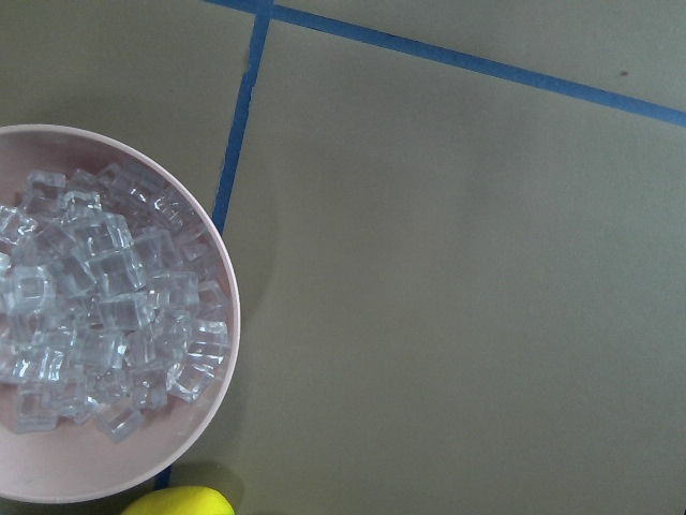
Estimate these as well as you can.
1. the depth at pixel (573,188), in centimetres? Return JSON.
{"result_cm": 36.5}
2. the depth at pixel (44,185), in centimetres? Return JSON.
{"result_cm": 30.1}
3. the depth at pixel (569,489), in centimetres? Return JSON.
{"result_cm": 38.4}
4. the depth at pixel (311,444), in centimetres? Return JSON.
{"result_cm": 37.1}
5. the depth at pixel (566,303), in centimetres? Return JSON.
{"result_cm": 37.2}
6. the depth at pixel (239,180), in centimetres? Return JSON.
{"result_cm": 35.3}
